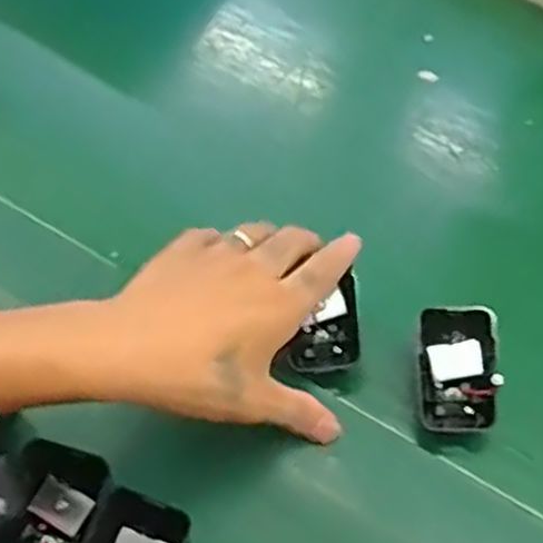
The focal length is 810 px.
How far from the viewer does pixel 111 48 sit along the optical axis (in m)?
0.829

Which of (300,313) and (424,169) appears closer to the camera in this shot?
(300,313)

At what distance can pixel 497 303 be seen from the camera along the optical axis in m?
0.700

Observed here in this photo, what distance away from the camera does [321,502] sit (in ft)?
1.374

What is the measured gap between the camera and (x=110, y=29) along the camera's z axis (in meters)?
0.830

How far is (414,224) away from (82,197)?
0.344 metres

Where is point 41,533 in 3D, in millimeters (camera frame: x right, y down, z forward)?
(-112, 129, 400)

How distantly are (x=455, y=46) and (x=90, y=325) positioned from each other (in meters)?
0.478

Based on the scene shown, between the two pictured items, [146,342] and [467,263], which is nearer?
[146,342]

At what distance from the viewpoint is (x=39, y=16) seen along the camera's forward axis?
2.815ft

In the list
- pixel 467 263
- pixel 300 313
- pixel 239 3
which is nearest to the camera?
pixel 300 313

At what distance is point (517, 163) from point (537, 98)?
55mm

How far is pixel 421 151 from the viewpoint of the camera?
0.725 metres

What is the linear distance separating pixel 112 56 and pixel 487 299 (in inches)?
16.88

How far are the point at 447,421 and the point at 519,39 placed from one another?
0.394 metres

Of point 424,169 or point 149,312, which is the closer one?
point 149,312

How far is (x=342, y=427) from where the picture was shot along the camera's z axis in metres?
0.432

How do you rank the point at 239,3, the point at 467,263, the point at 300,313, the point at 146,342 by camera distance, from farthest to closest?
the point at 239,3
the point at 467,263
the point at 300,313
the point at 146,342

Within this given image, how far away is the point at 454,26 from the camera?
0.713m

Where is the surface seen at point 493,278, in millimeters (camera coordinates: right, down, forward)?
(196, 6, 701)

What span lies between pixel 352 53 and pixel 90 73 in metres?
0.265

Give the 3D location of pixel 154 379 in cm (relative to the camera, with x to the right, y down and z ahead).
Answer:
(-5.1, 4.8, 36.0)

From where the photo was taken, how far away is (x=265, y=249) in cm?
43.4
